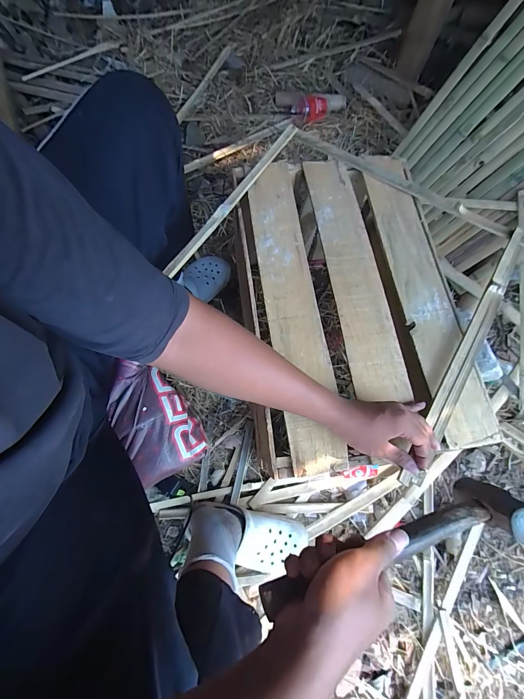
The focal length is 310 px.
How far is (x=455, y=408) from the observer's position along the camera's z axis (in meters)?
0.491

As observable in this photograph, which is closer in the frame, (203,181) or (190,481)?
(190,481)

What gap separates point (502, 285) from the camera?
0.551m

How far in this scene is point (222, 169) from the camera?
3.307 ft

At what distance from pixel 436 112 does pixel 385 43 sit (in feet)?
1.290

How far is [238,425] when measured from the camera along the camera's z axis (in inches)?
31.29

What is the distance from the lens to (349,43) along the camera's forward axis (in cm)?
103.8

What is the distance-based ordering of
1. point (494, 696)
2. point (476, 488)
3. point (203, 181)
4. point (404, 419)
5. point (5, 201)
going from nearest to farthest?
point (5, 201) → point (476, 488) → point (404, 419) → point (494, 696) → point (203, 181)

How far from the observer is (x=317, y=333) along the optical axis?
52.1cm

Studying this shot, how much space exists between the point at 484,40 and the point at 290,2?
76.2 centimetres

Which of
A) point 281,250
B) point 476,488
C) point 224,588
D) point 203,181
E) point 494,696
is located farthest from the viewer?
point 203,181

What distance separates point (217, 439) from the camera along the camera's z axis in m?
0.790

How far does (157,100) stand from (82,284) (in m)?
0.358

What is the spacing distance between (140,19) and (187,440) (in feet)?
4.833

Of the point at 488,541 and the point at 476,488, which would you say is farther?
the point at 488,541

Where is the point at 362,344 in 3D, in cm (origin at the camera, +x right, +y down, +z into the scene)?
(16.8, -0.8, 51.6)

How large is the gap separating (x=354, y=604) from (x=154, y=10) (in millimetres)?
1756

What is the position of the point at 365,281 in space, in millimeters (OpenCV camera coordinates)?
(187, -122, 559)

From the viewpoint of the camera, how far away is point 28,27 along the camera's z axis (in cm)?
103.1

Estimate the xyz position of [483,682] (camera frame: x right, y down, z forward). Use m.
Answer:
(0.473, 0.712, 0.663)

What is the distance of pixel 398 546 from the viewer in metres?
0.284

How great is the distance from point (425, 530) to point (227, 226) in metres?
0.906

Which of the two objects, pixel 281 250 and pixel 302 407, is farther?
pixel 281 250
